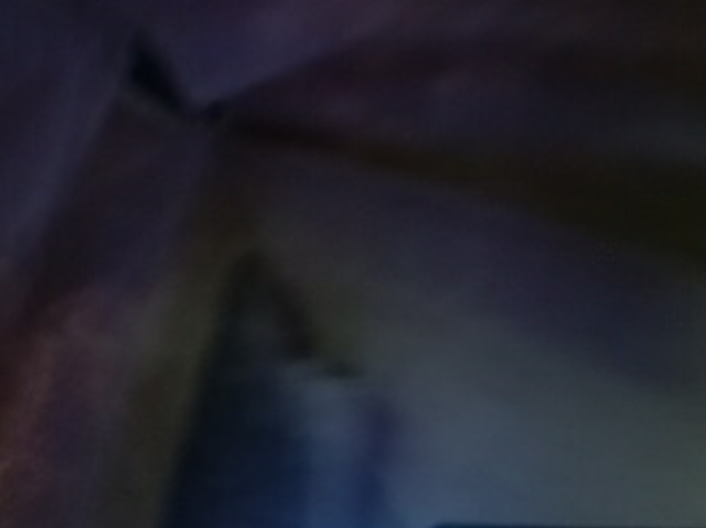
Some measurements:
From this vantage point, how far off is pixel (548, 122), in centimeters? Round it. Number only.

11

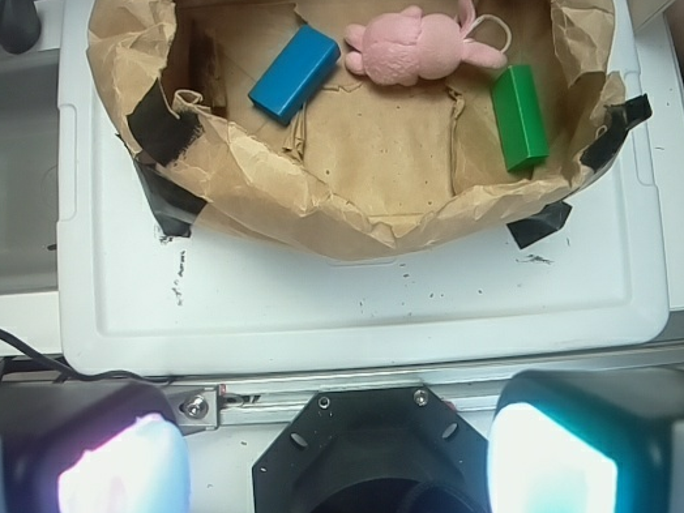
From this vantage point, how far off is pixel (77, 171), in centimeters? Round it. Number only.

29

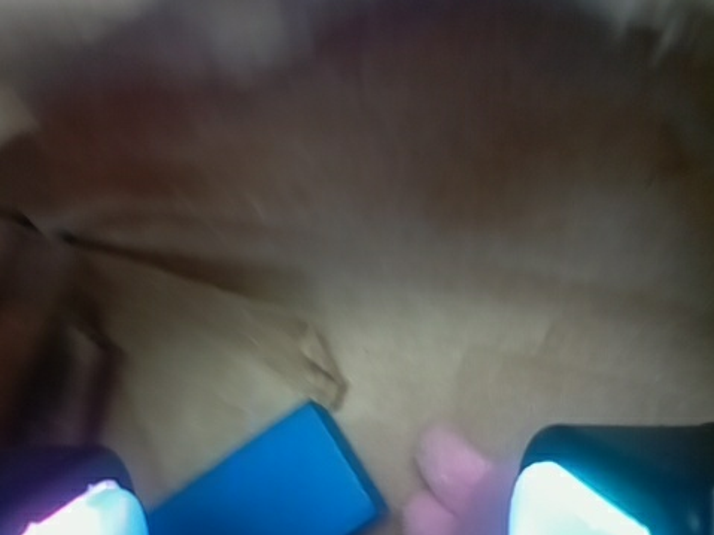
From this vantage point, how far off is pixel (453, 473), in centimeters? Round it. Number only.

11

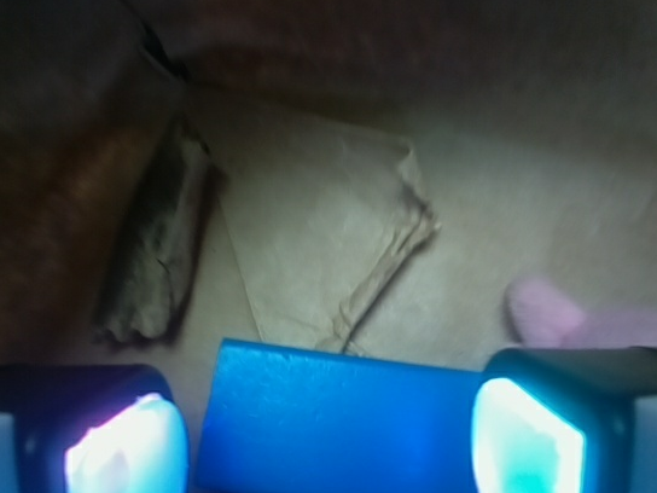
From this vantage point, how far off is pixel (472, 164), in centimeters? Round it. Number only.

11

